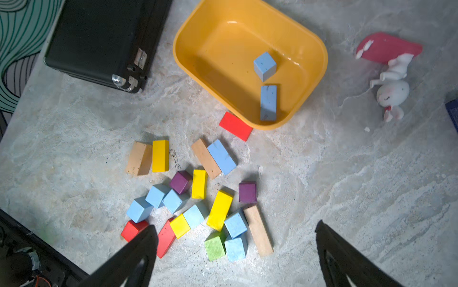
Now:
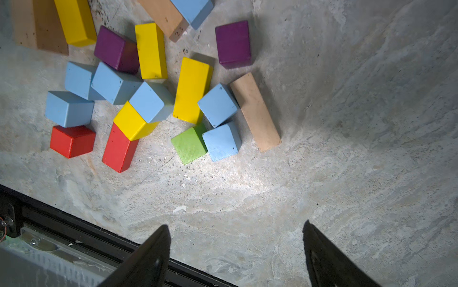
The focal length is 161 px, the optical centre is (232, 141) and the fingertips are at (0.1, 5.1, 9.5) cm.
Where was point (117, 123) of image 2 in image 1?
[172, 225]
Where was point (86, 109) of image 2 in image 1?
[150, 209]
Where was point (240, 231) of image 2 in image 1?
out of view
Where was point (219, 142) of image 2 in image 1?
[234, 248]
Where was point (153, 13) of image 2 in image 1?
[204, 165]
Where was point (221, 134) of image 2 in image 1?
[236, 243]
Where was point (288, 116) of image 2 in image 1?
[277, 233]
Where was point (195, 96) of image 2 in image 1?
[222, 214]
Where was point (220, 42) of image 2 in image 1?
[240, 192]
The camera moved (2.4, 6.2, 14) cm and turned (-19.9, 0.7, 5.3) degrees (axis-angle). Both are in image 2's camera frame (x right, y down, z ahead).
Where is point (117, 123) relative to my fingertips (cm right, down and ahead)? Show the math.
Match in image 1: (172, 225)
Lens distortion: small
With the camera's turn undone = (172, 225) rotated by (19.9, -0.7, -5.3) degrees = (181, 167)
Parallax in x = 181 - 117 = 64 px
Pixels from centre = 181 - 232 = -51 px
Depth = (focal length * move right - pixels from centre * move ahead) / parallax = (161 * 2.4 - (-51) * 14) / 64 = (386.4 - (-714)) / 64 = 1100.4 / 64 = 17.2 cm
Right of the camera = (x - centre x) * depth / focal length = (117 - 232) * 17.2 / 161 = -12.3 cm
Down from the camera = (y - centre y) * depth / focal length = (123 - 141) * 17.2 / 161 = -1.9 cm
Offset = (right, down, depth) - fingertips = (-12.3, -1.9, 17.2) - (0.1, 5.1, 9.5) = (-12.4, -7.0, 7.7) cm
Between the fingers? no
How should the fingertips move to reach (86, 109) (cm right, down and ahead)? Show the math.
Match in image 1: (150, 209)
Lens distortion: small
With the camera's turn undone = (150, 209) rotated by (19.9, -0.7, -5.3) degrees = (158, 156)
Parallax in x = 158 - 86 = 72 px
Pixels from centre = 158 - 232 = -74 px
Depth = (focal length * move right - pixels from centre * move ahead) / parallax = (161 * 2.4 - (-74) * 14) / 72 = (386.4 - (-1036)) / 72 = 1422.4 / 72 = 19.8 cm
Right of the camera ≈ -18.1 cm
Down from the camera ≈ -3.8 cm
Offset = (right, down, depth) - fingertips = (-18.1, -3.8, 19.8) - (0.1, 5.1, 9.5) = (-18.2, -8.9, 10.3) cm
Between the fingers? no
